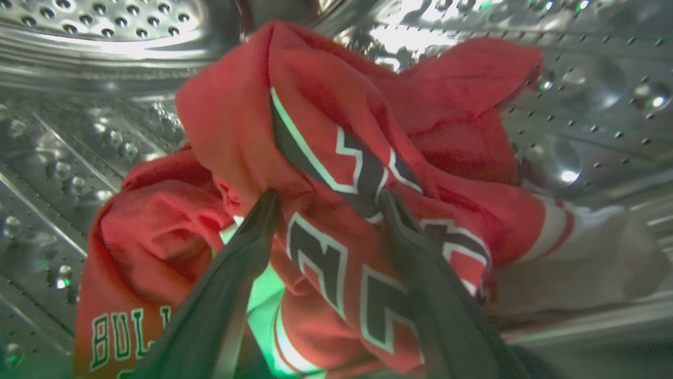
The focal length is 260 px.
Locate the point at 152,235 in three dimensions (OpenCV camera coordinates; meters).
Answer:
(-0.109, 0.031, 0.153)

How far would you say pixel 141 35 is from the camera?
0.23m

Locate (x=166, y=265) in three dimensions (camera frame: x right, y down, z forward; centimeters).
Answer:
(-10.4, 5.1, 16.0)

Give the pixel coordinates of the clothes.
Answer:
(325, 158)

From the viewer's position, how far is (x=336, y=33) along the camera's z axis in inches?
10.41

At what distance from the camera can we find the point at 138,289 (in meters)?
0.16

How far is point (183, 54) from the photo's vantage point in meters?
0.26

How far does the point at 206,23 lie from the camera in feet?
0.81

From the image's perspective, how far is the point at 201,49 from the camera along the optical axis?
0.851ft

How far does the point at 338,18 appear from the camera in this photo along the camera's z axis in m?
0.26

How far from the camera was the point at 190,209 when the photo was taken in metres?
0.15
